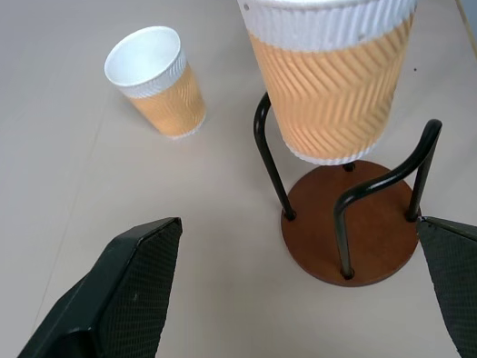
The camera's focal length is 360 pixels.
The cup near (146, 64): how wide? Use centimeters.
6

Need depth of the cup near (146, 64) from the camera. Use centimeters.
33

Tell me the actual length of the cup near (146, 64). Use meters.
0.10

